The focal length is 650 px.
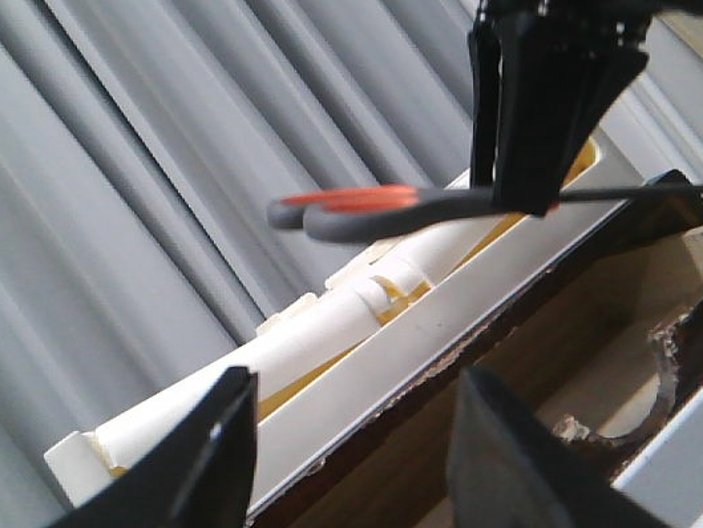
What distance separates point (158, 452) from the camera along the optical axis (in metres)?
0.083

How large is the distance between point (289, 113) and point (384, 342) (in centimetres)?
66.6

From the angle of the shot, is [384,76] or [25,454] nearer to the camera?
[25,454]

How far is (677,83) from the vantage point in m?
1.079

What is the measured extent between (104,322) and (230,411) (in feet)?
2.554

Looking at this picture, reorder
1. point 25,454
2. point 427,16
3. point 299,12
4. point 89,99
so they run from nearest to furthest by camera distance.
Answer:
1. point 25,454
2. point 89,99
3. point 299,12
4. point 427,16

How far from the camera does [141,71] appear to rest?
88.3 cm

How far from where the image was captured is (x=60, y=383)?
2.454ft

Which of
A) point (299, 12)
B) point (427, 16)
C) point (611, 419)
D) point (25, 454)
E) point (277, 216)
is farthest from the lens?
point (427, 16)

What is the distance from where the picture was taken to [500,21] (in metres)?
0.240

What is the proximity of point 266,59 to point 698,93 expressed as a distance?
2.359 ft

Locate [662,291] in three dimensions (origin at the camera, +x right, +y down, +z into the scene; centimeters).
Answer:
(18.9, 1.7, 40.0)

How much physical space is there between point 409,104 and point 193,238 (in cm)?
40.6

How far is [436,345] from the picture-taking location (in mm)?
322

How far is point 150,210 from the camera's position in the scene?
0.831 m

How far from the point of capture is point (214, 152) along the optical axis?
34.91 inches

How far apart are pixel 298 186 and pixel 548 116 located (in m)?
0.655

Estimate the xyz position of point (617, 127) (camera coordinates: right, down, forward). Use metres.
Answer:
(0.433, -0.223, 1.060)

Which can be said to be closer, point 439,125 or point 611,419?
point 611,419

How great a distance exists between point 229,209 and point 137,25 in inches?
11.09

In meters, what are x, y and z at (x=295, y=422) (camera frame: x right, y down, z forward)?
(-0.025, 0.071, 0.301)

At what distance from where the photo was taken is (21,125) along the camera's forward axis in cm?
81.2

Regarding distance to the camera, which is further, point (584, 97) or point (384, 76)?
point (384, 76)
